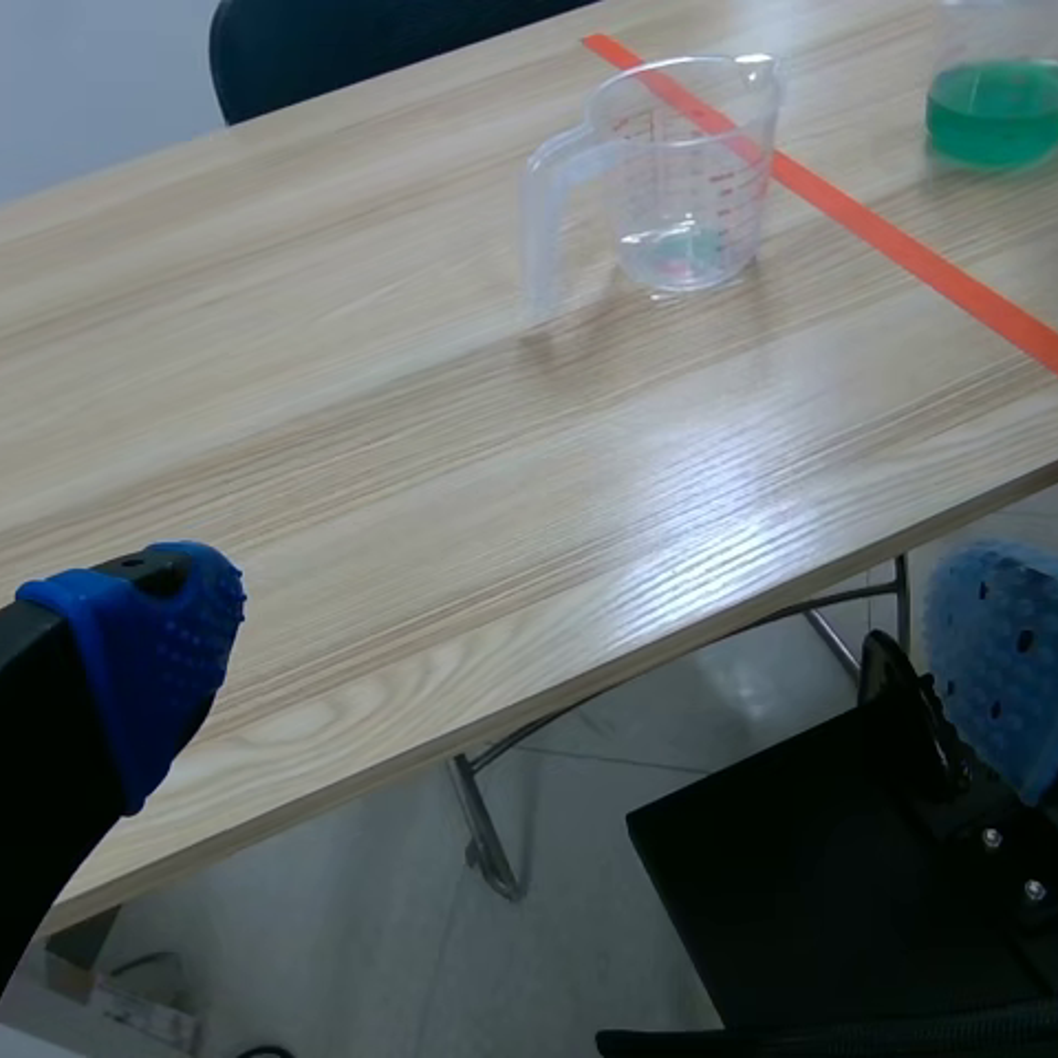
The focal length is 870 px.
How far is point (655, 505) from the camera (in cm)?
35.5
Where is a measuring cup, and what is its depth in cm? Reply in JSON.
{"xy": [677, 241], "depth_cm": 42.1}
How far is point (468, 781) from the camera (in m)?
0.938
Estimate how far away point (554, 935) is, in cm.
95.0
